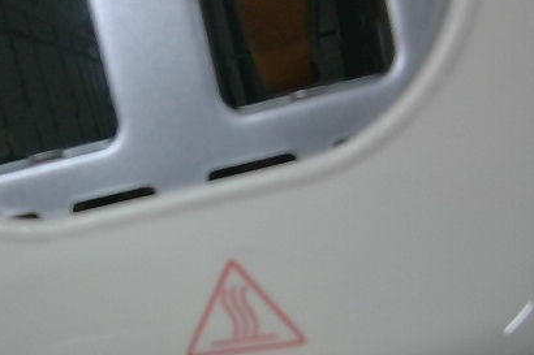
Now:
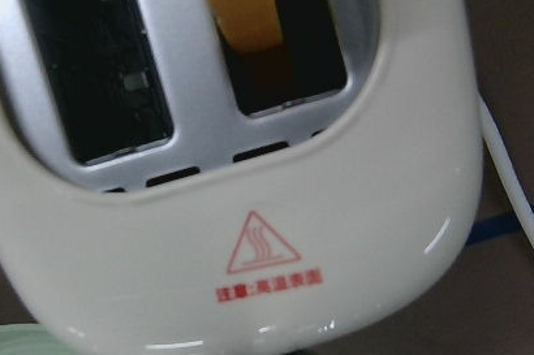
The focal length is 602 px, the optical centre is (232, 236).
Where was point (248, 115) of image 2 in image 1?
[236, 108]
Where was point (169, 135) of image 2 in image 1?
[112, 135]
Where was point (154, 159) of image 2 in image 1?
[86, 170]
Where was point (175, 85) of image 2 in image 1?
[122, 56]
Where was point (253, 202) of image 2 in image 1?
[234, 246]
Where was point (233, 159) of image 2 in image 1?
[209, 176]
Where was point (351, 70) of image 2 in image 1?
[402, 43]
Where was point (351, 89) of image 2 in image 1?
[400, 73]
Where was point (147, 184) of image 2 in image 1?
[75, 208]
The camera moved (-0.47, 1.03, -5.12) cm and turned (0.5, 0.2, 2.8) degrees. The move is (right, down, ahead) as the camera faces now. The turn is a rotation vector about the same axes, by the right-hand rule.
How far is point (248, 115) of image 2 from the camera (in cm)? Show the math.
Match in image 1: (236, 108)
Lens distortion: small
With the camera's turn undone = (236, 108) rotated by (-0.5, -0.2, -2.8) degrees = (228, 113)
Shift in x = 228 - 248 = -20 px
Pixels from centre = 228 - 232 = -4 px
Depth = (focal length * move right - pixels from centre * move ahead) / shift = (602 * (-0.47) - (-4) * (-5.12)) / (-20) = (-282.94 - 20.48) / (-20) = -303.42 / (-20) = 15.2 cm
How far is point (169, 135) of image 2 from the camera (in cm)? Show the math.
Match in image 1: (112, 135)
Lens distortion: small
With the camera's turn undone = (112, 135) rotated by (-0.5, -0.2, -2.8) degrees = (105, 146)
Shift in x = 105 - 169 = -64 px
Pixels from centre = 105 - 232 = -127 px
Depth = (focal length * move right - pixels from centre * move ahead) / shift = (602 * (-0.47) - (-127) * (-5.12)) / (-64) = (-282.94 - 650.24) / (-64) = -933.18 / (-64) = 14.6 cm
